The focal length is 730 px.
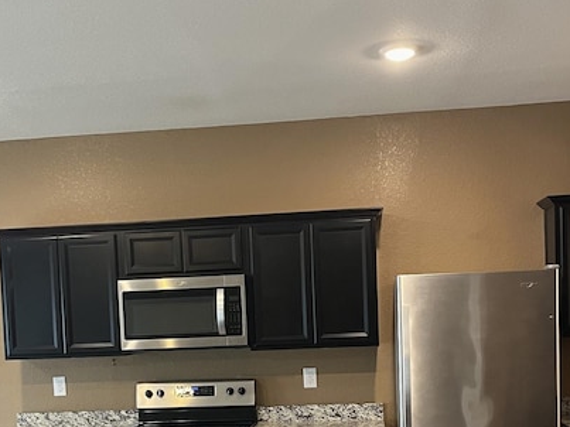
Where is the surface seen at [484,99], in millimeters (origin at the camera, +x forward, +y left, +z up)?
(4247, -1138, 652)

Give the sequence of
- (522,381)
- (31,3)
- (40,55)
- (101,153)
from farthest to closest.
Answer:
(101,153) > (522,381) > (40,55) > (31,3)

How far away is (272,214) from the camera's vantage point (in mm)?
4235

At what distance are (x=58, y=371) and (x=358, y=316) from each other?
76.0 inches

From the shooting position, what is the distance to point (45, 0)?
2.38 metres

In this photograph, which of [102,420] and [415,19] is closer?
[415,19]

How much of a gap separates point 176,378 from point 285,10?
265 centimetres

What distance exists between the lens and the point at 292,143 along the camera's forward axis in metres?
4.50

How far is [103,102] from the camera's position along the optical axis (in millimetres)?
3780

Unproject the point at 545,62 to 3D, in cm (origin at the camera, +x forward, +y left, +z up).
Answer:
(350, -122, 71)

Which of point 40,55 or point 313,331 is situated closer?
point 40,55

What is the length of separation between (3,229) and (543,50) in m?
3.11

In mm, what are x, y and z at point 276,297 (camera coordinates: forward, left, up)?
(4162, 50, -482)

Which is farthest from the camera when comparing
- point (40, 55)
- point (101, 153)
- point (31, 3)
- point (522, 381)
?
point (101, 153)

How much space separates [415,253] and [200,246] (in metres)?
1.30

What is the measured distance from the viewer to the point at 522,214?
14.5 feet

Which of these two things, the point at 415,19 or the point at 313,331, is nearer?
the point at 415,19

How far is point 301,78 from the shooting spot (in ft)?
11.6

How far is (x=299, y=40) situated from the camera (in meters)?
2.93

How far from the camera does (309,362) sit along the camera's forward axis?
4.45m

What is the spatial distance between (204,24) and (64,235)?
1.98 metres

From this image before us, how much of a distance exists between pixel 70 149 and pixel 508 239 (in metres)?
2.76

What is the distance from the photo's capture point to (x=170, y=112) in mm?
4095
